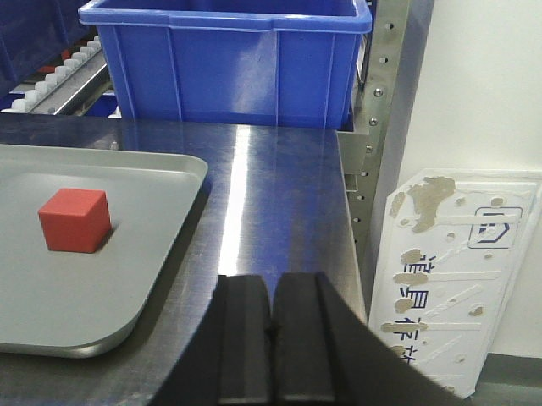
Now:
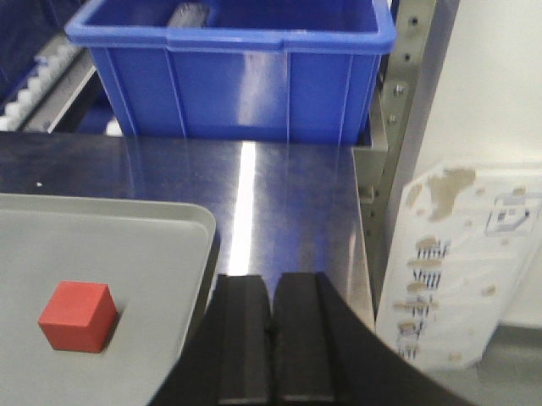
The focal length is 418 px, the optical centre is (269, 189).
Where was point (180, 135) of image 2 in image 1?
[177, 119]
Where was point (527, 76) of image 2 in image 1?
[495, 87]
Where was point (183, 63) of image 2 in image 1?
[183, 42]
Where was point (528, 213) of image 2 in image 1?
[507, 224]
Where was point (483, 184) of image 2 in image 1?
[462, 194]
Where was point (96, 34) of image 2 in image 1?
[106, 13]
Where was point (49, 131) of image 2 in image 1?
[54, 114]
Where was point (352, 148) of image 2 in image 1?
[336, 131]
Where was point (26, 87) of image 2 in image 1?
[33, 88]
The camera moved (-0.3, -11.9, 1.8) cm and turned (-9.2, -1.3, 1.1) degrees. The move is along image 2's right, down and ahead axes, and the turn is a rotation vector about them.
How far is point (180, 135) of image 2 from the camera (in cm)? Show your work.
Match in image 1: (177, 119)
Lens distortion: small
With the camera's turn undone = (177, 119) rotated by (9.2, 1.3, -1.1) degrees = (181, 50)
Parallax in y = 50 - 135 = -85 px
Pixels from centre = 50 - 189 = -139 px
Depth = (focal length * move down - pixels from centre * move ahead) / parallax = (418 * (-11.9) - (-139) * 1.8) / (-85) = (-4974.2 - (-250.2)) / (-85) = -4724 / (-85) = 55.6 cm
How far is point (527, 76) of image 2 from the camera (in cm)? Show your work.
Match in image 1: (495, 87)
Lens distortion: small
With the camera's turn undone = (495, 87) rotated by (9.2, 1.3, -1.1) degrees = (518, 6)
Parallax in y = 6 - 76 = -70 px
Pixels from centre = 6 - 189 = -183 px
Depth = (focal length * move down - pixels from centre * move ahead) / parallax = (418 * (-11.9) - (-183) * 1.8) / (-70) = (-4974.2 - (-329.4)) / (-70) = -4644.8 / (-70) = 66.4 cm
